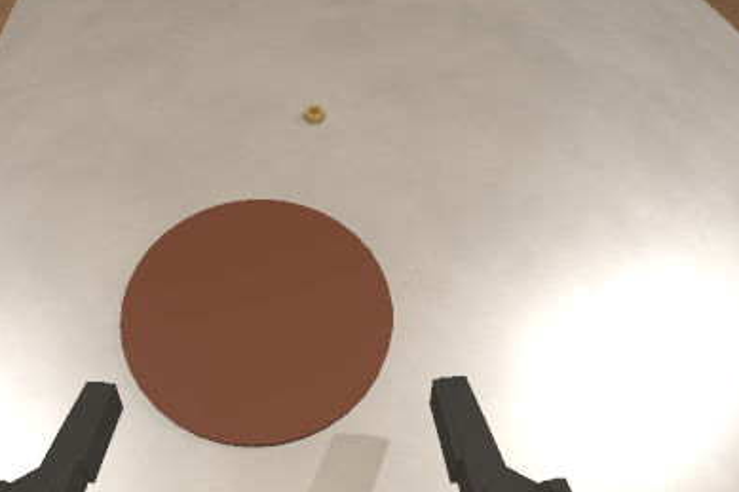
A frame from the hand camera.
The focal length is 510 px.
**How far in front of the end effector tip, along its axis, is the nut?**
136 mm

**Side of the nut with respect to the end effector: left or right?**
right

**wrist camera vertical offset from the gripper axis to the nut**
55 mm up

